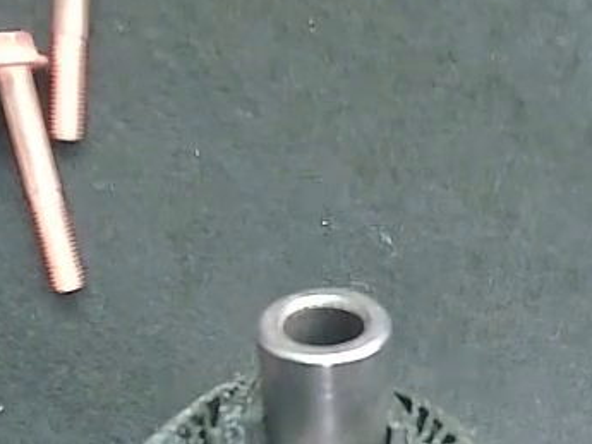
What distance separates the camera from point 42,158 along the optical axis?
0.799 ft

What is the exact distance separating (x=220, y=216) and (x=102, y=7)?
0.074 metres

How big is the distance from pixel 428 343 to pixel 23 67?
5.99 inches

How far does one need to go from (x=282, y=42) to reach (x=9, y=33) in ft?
0.267

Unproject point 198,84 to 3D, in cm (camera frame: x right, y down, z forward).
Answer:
(-3.1, -4.4, 25.5)

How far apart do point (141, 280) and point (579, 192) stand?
149 millimetres

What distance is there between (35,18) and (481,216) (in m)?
0.155

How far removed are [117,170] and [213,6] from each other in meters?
0.061

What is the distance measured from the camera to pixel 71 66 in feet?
0.806

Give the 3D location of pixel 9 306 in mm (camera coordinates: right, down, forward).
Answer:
(-90, 27, 250)

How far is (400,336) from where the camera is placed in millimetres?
257

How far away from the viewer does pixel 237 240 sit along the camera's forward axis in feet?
0.836

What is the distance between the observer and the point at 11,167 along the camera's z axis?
9.88 inches

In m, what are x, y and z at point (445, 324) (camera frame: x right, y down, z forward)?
(0.050, 0.035, 0.258)

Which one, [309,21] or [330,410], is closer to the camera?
[330,410]

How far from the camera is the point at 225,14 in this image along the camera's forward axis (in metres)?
0.256

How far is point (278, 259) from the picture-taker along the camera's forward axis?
0.255 meters

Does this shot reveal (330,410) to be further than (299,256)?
No

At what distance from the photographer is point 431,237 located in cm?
25.8

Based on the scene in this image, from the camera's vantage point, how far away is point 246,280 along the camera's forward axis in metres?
0.255
